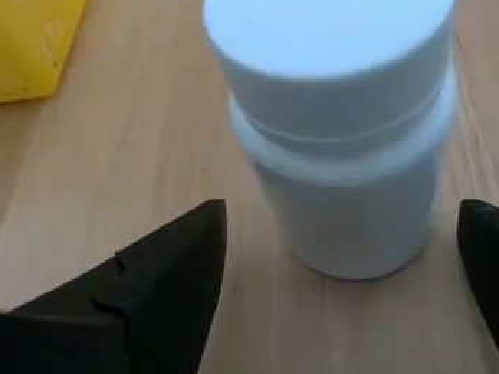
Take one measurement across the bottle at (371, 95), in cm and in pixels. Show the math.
Real size ≈ 3.8 cm
Endpoints: (228, 97), (457, 94)
Apparent size = √((457 − 228)² + (97 − 94)²) = 229 px
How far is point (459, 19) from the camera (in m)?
0.156
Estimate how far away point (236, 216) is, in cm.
12.7
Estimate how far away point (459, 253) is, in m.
0.112
